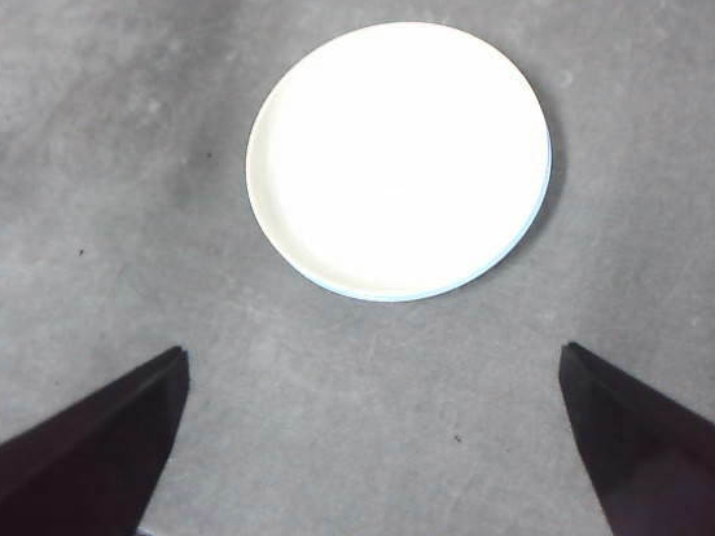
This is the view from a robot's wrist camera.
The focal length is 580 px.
Query: Check the distance from my fingertips to the white plate at 399,162. Answer in cm.
Result: approximately 30.6 centimeters
